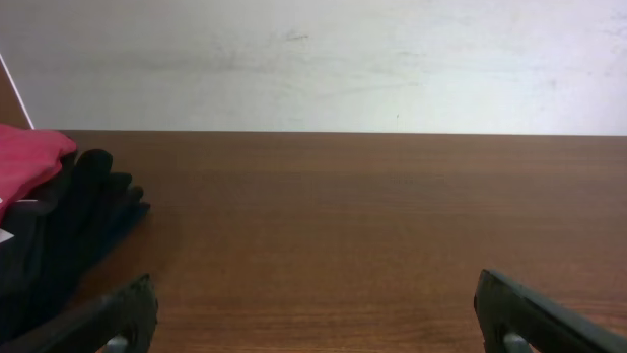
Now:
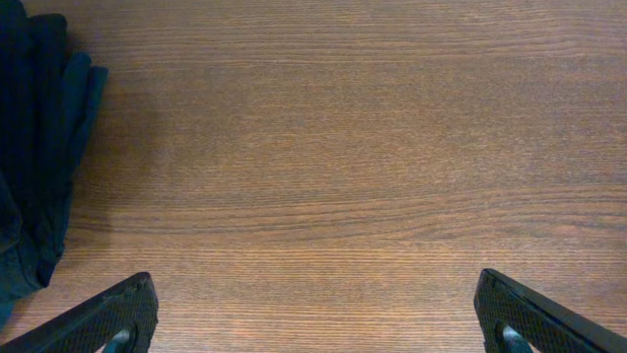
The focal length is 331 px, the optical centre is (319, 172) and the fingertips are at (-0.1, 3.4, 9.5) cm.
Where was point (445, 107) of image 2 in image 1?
[424, 242]
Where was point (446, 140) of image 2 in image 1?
[429, 263]
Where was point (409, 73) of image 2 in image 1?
[391, 221]
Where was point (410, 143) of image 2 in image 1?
[398, 265]
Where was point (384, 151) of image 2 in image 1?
[375, 270]
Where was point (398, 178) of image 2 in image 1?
[391, 289]
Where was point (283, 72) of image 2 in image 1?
[291, 216]
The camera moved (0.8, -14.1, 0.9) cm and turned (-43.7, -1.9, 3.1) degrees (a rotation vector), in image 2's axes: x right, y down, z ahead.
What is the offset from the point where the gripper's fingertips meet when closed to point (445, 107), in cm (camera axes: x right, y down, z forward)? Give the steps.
In image 1: (424, 242)
Lens distortion: small
Without the rotation = (424, 242) rotated by (43.7, 1.9, -3.1) degrees = (451, -42)
Parallax in y = -42 - 107 = -149 px
Pixels from centre = -42 - 172 = -214 px
Depth = (focal length * move down - pixels from centre * move ahead) / parallax = (331 * (-14.1) - (-214) * 0.9) / (-149) = (-4667.1 - (-192.6)) / (-149) = -4474.5 / (-149) = 30.0 cm
Right of the camera = (x - centre x) * depth / focal length = (445 - 319) * 30.0 / 331 = 11.4 cm
Down from the camera = (y - centre y) * depth / focal length = (107 - 172) * 30.0 / 331 = -5.9 cm
From the fingertips = (right, down, depth) - fingertips = (11.4, -5.9, 30.0) - (-0.1, 3.4, 9.5) = (11.5, -9.3, 20.5) cm
Between the fingers? no
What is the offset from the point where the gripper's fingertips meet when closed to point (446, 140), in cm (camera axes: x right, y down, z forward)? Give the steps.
In image 1: (429, 263)
Lens distortion: small
Without the rotation = (429, 263) rotated by (43.7, 1.9, -3.1) degrees = (452, -15)
Parallax in y = -15 - 140 = -155 px
Pixels from centre = -15 - 172 = -187 px
Depth = (focal length * move down - pixels from centre * move ahead) / parallax = (331 * (-14.1) - (-187) * 0.9) / (-155) = (-4667.1 - (-168.3)) / (-155) = -4498.8 / (-155) = 29.0 cm
Right of the camera = (x - centre x) * depth / focal length = (446 - 319) * 29.0 / 331 = 11.1 cm
Down from the camera = (y - centre y) * depth / focal length = (140 - 172) * 29.0 / 331 = -2.8 cm
From the fingertips = (right, down, depth) - fingertips = (11.1, -2.8, 29.0) - (-0.1, 3.4, 9.5) = (11.2, -6.2, 19.5) cm
Between the fingers? no
